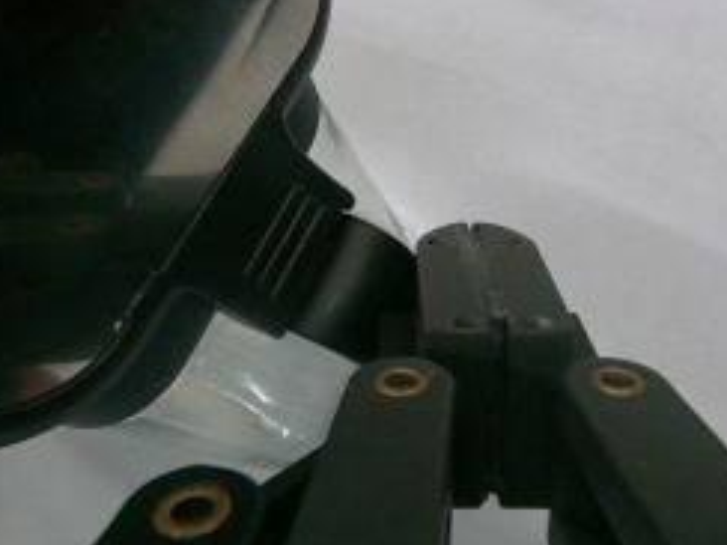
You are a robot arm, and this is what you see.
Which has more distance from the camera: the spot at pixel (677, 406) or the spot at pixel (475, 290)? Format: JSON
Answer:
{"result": "spot at pixel (475, 290)"}
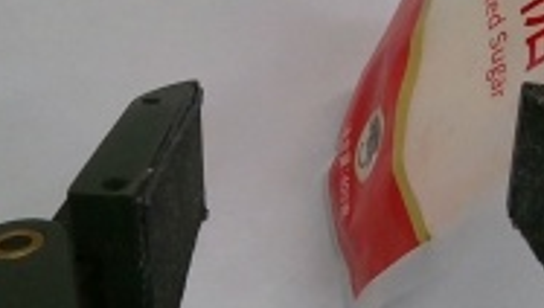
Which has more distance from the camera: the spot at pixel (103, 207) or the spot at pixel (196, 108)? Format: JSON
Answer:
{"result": "spot at pixel (196, 108)"}
